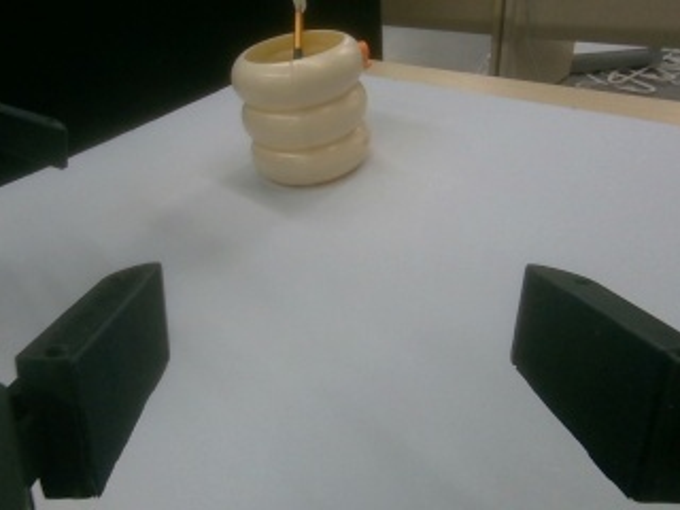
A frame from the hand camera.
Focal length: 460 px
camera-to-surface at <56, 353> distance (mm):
63
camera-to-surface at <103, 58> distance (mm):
703
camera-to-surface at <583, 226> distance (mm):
305
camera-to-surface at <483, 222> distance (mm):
320
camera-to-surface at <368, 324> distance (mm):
260
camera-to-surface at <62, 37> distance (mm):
651
